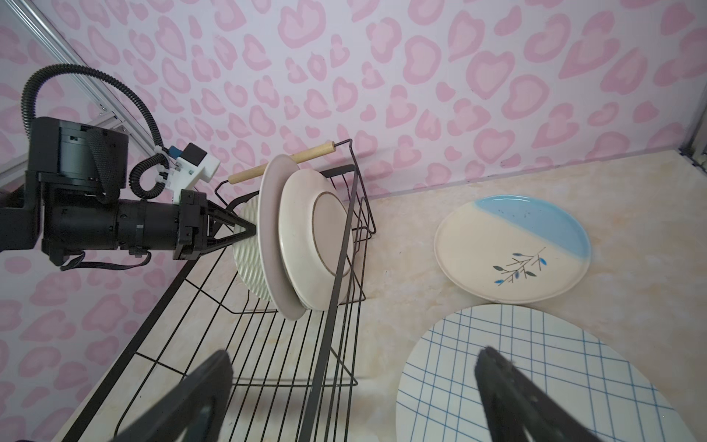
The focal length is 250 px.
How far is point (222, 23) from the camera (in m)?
0.50
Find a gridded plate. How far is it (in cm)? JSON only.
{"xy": [600, 389], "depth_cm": 25.0}
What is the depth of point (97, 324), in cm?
63.2
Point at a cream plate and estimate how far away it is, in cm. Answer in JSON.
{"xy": [313, 210], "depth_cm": 35.6}
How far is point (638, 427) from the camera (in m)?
0.23
